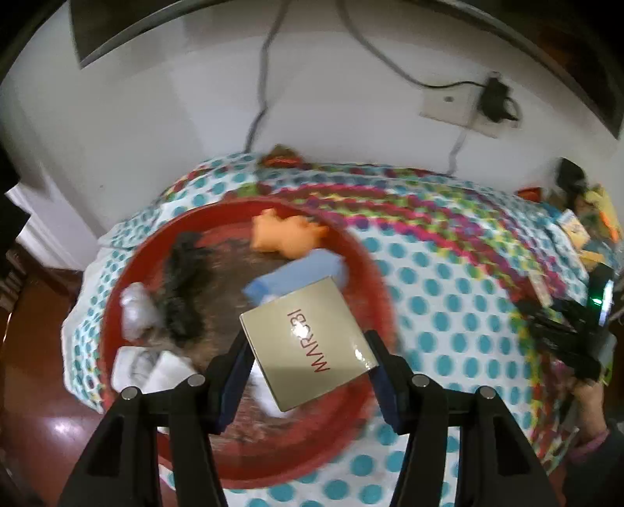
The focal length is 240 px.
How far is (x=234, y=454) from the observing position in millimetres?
170

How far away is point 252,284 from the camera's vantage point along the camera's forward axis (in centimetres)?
24.6

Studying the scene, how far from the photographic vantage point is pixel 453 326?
239 millimetres

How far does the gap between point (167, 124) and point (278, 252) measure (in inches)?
13.36

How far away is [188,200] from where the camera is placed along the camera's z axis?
0.326 metres

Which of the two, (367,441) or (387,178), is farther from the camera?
(387,178)

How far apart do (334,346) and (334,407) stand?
0.151 meters

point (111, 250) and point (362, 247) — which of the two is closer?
point (362, 247)

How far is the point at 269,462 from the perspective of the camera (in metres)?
0.164

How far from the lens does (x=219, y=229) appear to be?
0.318m

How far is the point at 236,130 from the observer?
1.175 ft

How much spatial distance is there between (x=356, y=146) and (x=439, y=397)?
40.7 cm

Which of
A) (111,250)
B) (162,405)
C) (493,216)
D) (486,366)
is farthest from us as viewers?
(111,250)

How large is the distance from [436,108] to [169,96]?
1.487ft

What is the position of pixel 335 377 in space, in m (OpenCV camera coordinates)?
(0.010, 0.040, 0.082)

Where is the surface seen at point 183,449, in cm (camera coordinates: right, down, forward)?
(-3.2, 4.6, 4.2)

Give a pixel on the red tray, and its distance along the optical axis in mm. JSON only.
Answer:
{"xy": [371, 267], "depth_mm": 240}

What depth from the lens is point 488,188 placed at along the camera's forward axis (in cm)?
37.9
